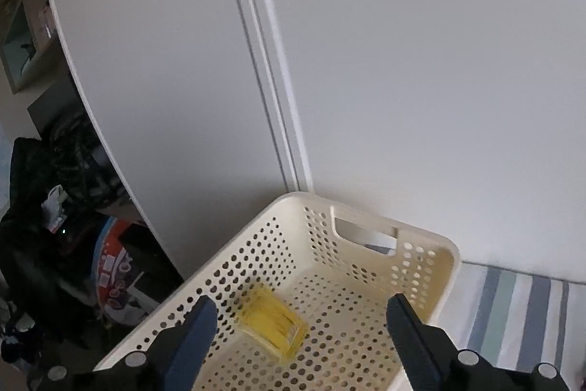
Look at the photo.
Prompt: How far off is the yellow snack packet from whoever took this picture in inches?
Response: 11.7 inches.

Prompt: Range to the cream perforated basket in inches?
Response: 10.4 inches.

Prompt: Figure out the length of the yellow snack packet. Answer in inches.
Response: 3.1 inches.

